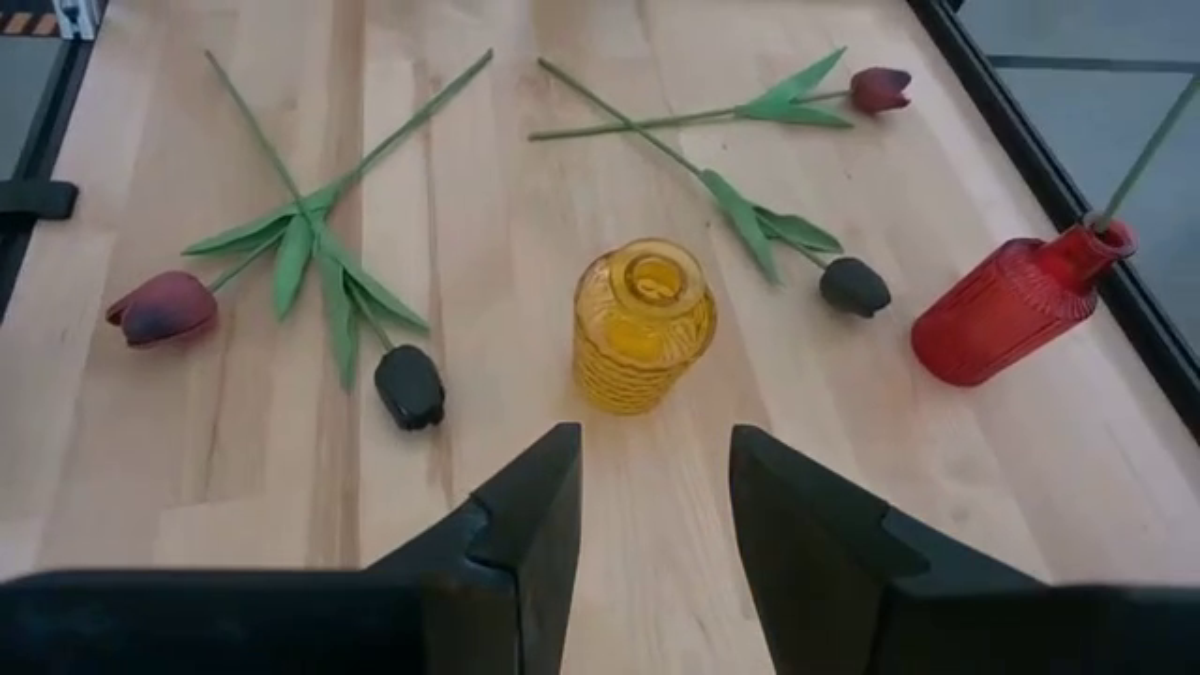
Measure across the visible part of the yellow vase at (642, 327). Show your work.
Physical span ~ 7.0 cm
Edges: (574, 327), (717, 327)
Span in the image = 717 - 574 = 143 px
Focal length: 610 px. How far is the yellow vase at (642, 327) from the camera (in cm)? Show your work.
Depth = focal length * physical span / span in the image = 610 * 7.0 / 143 = 29.9 cm
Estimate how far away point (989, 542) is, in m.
0.35
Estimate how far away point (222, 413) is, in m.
0.32
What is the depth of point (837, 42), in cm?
57.4
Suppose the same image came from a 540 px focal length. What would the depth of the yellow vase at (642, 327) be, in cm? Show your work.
Depth = focal length * physical span / span in the image = 540 * 7.0 / 143 = 26.4 cm
